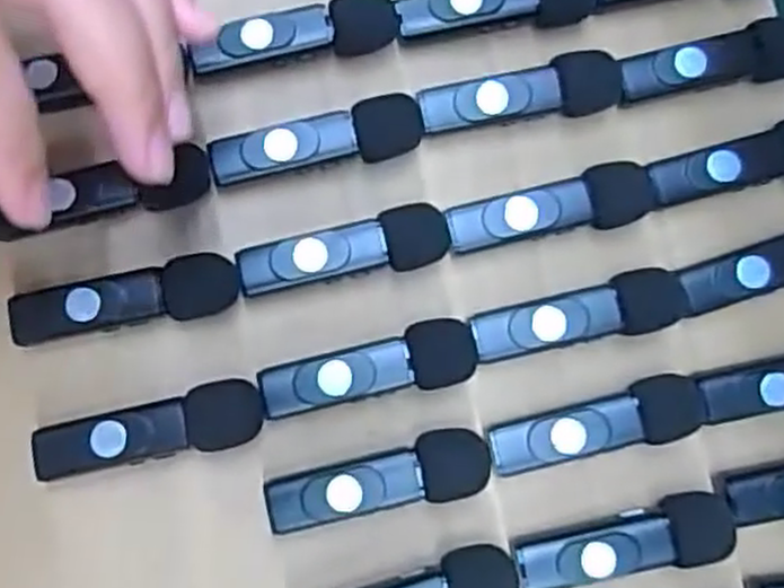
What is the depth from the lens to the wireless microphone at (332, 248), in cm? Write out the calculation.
Opposite edges: (240, 283), (447, 227)
Physical span across the line of sight ~ 6.6 cm
Apparent span = sqrt((447 - 240)**2 + (283 - 227)**2) = 214 px
Focal length ~ 850 px
Depth = focal length * physical span / apparent span = 850 * 6.6 / 214 = 26.2 cm
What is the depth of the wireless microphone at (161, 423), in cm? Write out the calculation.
Opposite edges: (32, 454), (264, 406)
Physical span across the line of sight ~ 6.9 cm
Apparent span = sqrt((264 - 32)**2 + (454 - 406)**2) = 237 px
Depth = focal length * physical span / apparent span = 850 * 6.9 / 237 = 24.7 cm
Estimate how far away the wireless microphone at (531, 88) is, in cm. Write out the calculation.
Opposite edges: (420, 110), (621, 76)
Physical span across the line of sight ~ 6.4 cm
Apparent span = sqrt((621 - 420)**2 + (110 - 76)**2) = 204 px
Depth = focal length * physical span / apparent span = 850 * 6.4 / 204 = 26.7 cm
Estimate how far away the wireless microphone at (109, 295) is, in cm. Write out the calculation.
Opposite edges: (9, 324), (238, 277)
Physical span across the line of sight ~ 7.0 cm
Apparent span = sqrt((238 - 9)**2 + (324 - 277)**2) = 234 px
Depth = focal length * physical span / apparent span = 850 * 7.0 / 234 = 25.4 cm
